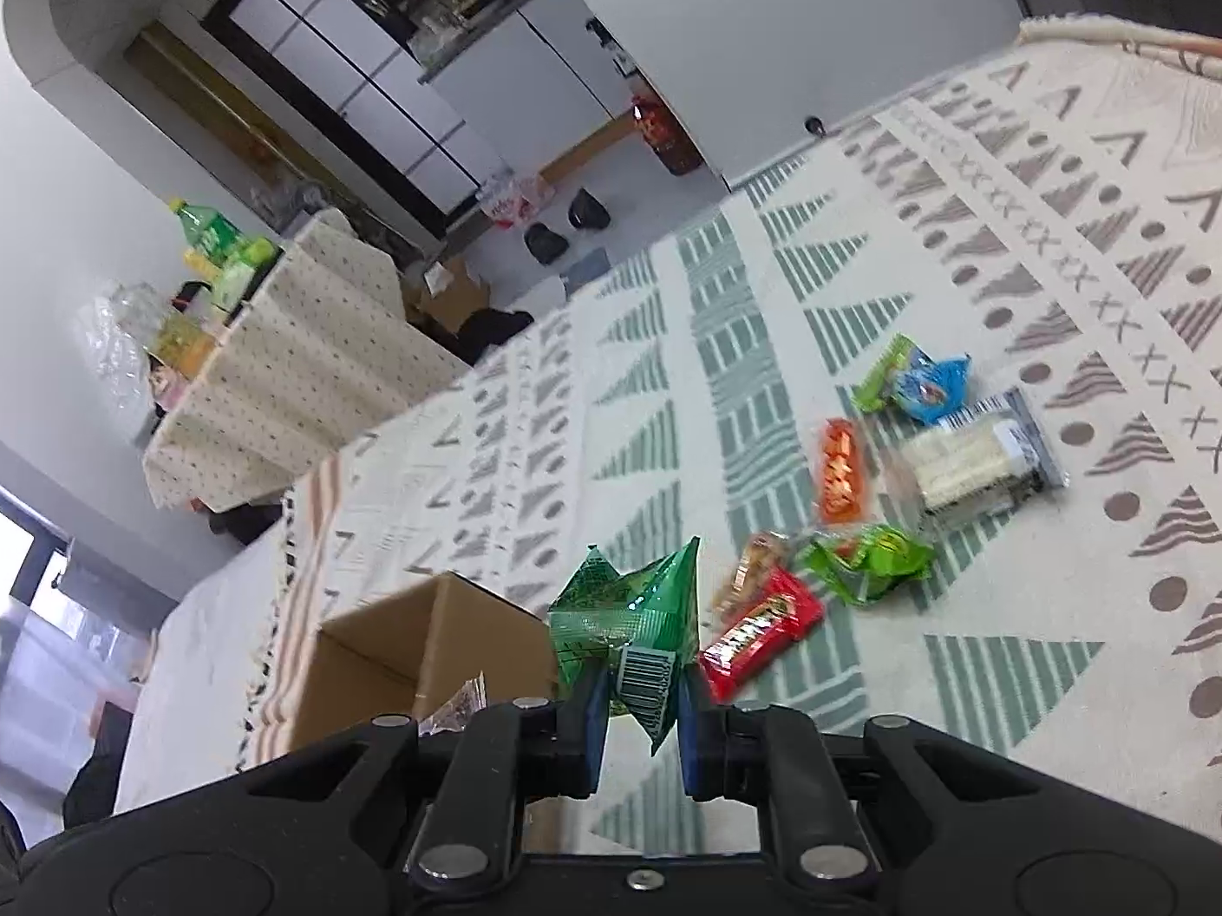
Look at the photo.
If I poke the box near 402,654 on its right side, will it slide toward the centre of the photo?
A. no
B. yes
-> A. no
I want a half-size crop that excludes the part of the box near 402,654. Which half do I discard, right or left?
A. left
B. right
-> A. left
To blur out the green packet near 860,564 for privacy, which half of the image can stay sharp, left or right?
A. left
B. right
-> A. left
